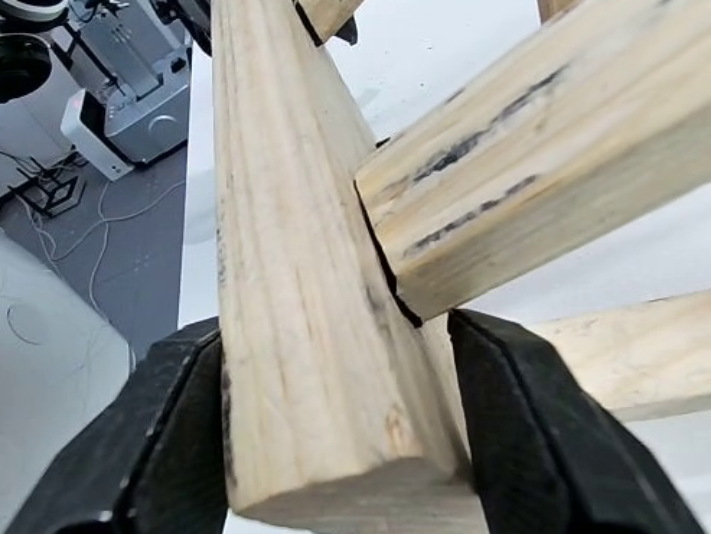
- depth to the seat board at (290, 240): 8cm
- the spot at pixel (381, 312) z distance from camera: 7cm
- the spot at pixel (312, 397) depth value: 7cm
